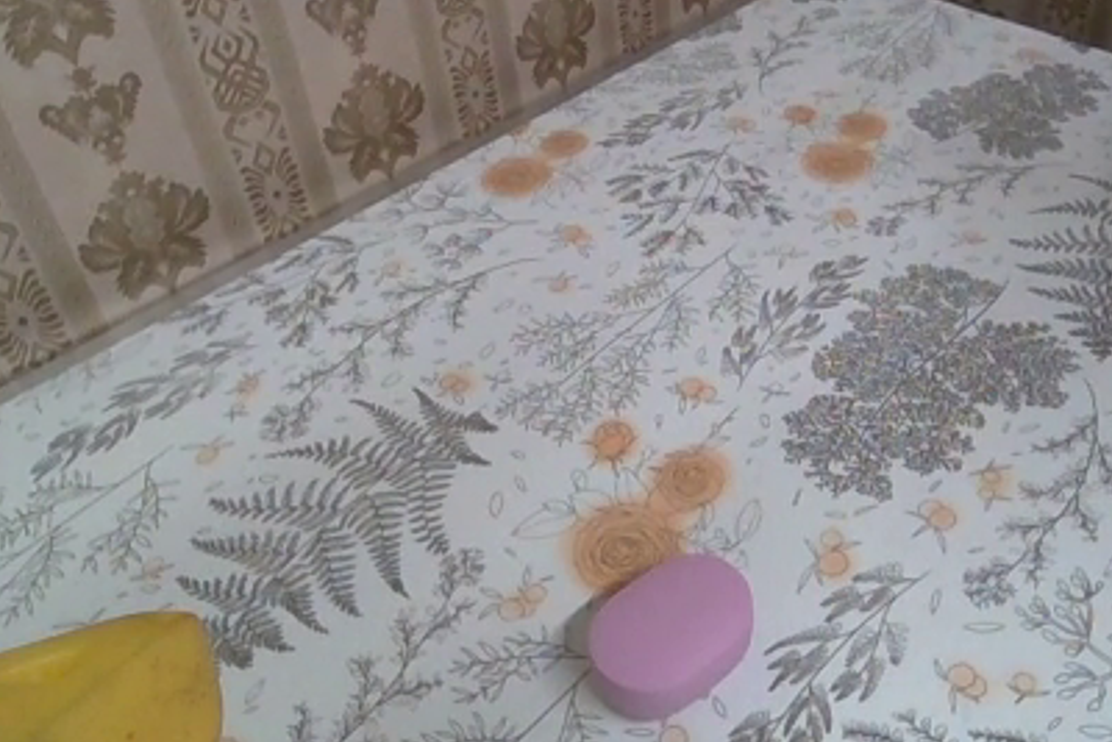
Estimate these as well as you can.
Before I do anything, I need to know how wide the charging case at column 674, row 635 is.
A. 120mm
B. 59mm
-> B
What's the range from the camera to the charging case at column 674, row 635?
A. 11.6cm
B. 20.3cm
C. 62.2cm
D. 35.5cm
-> D
